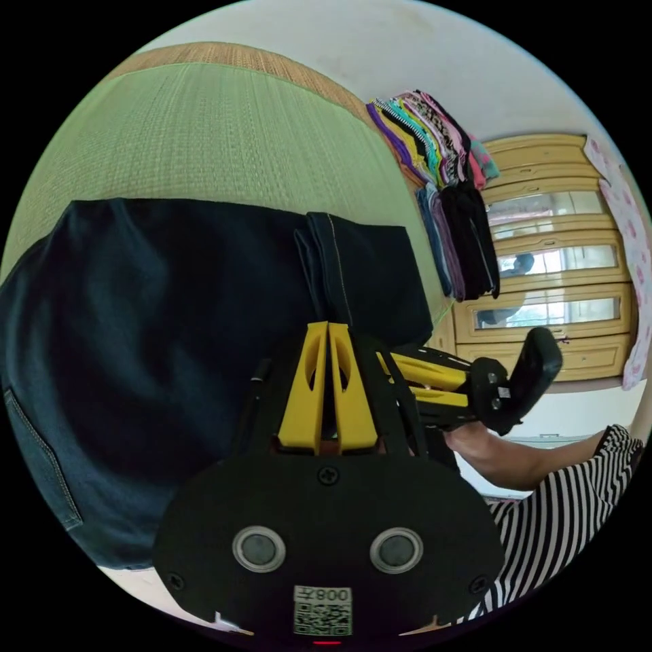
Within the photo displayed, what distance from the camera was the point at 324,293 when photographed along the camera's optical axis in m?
0.288

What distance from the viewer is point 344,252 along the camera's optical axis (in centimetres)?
31.0

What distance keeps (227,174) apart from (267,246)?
0.144 m

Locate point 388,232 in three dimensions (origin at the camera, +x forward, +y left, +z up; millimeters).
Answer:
(430, -147, 252)

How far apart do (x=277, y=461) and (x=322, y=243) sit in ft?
0.909

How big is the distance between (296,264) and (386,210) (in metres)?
0.427

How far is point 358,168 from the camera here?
421mm

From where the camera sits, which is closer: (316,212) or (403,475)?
(403,475)

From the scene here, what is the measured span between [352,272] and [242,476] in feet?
1.055

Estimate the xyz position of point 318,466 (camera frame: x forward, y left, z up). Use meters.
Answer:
(0.050, 0.004, -0.041)

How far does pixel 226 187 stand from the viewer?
0.205 m

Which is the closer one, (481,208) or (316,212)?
(316,212)

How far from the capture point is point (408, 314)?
1.431 feet

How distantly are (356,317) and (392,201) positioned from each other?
1.633ft

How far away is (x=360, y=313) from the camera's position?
336 millimetres

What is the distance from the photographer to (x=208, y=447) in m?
0.168

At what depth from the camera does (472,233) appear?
2.082 feet

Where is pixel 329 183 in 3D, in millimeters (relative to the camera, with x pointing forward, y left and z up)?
(340, 1, 324)

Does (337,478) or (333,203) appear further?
(333,203)

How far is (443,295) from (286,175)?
0.824 meters

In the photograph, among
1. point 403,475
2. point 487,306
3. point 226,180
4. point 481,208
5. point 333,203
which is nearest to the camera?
point 403,475

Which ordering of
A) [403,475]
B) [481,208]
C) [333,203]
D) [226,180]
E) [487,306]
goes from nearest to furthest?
[403,475], [226,180], [333,203], [481,208], [487,306]

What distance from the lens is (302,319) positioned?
0.273m
